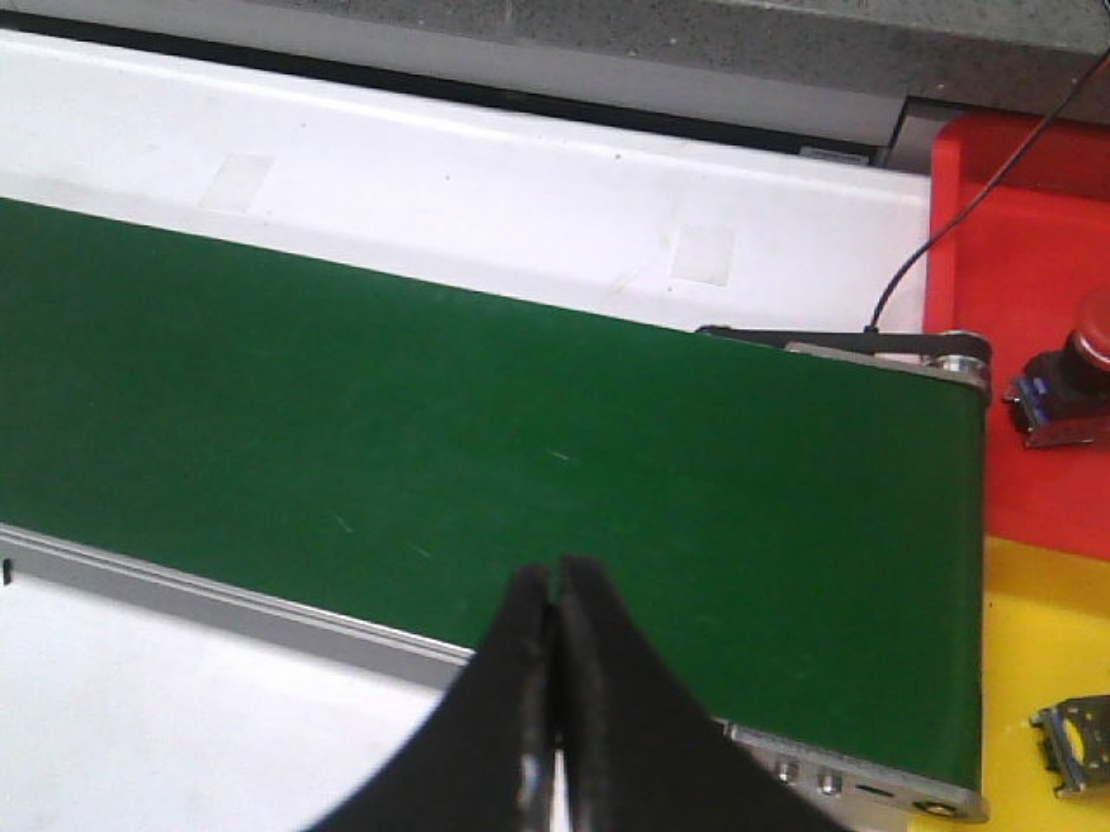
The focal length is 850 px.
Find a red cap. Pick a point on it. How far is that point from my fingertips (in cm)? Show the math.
Where the fingertips would meet: at (571, 630), depth ≈ 11.7 cm
Red cap: at (1093, 316), depth ≈ 34.0 cm
Ahead = object depth - fingertip depth = 34.0 - 11.7 = 22.3 cm
Right of the fingertips ≈ 21.2 cm
Down from the fingertips ≈ -6.3 cm
Straight-line distance = √(ahead² + right² + down²) = √(22.3² + 21.2² + (-6.3)²) = 31.4 cm
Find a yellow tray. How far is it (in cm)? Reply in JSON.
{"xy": [1046, 640], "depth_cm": 34.7}
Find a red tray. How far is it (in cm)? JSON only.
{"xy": [1012, 273], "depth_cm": 44.9}
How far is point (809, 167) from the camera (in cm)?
49.7
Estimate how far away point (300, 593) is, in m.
0.300
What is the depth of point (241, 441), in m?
0.333
